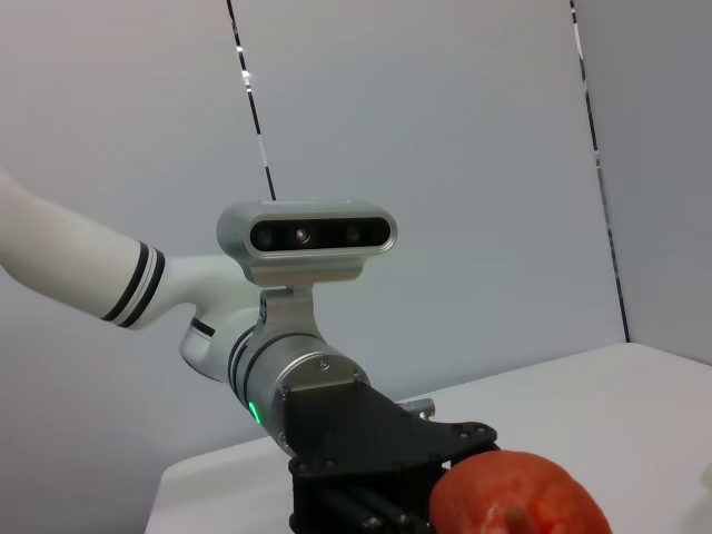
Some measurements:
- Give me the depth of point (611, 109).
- 781 mm.
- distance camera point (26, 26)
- Its depth is about 728 mm.
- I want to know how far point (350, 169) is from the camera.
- 797 mm.
